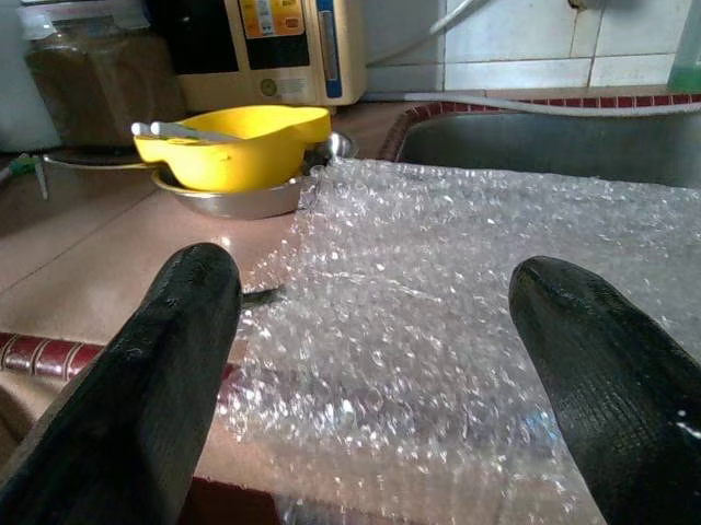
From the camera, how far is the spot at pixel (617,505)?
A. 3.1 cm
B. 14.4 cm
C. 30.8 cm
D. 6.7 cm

D

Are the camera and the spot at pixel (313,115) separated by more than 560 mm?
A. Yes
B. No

B

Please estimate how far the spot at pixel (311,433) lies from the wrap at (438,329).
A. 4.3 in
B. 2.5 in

B

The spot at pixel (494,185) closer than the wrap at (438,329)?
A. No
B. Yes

A

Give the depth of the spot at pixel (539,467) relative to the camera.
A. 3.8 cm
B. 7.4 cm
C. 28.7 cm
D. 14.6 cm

D

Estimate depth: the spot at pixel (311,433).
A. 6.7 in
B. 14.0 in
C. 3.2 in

A

